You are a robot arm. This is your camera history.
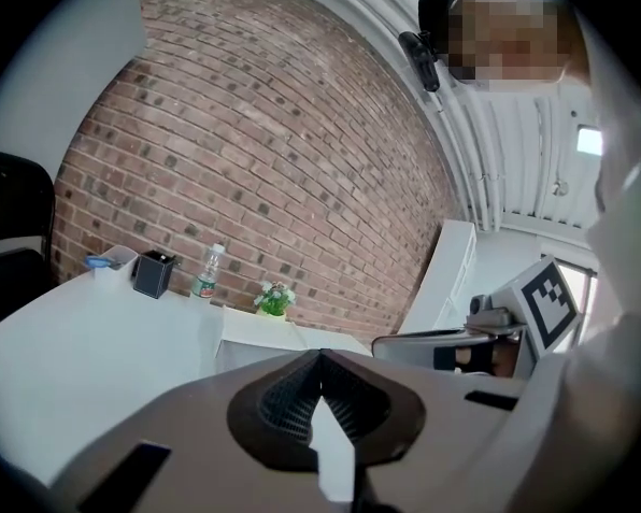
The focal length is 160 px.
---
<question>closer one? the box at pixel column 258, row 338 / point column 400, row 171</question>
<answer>the box at pixel column 258, row 338</answer>
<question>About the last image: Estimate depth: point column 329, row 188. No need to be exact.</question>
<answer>approximately 70 centimeters</answer>
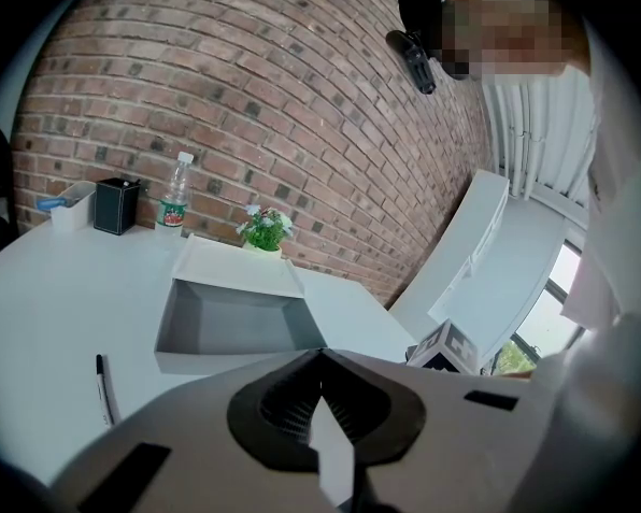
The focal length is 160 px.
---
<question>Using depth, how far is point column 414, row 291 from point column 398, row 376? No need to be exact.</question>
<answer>approximately 125 centimeters</answer>
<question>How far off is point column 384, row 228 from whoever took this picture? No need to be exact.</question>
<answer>approximately 80 centimeters</answer>
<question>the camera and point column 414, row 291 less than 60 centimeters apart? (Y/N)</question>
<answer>N</answer>
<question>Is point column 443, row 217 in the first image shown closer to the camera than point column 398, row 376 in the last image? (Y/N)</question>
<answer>N</answer>
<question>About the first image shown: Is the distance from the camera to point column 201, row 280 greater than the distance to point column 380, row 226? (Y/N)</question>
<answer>N</answer>
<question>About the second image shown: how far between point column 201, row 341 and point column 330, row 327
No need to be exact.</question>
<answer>approximately 29 centimeters</answer>
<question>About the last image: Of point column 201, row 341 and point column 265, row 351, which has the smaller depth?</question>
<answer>point column 201, row 341</answer>
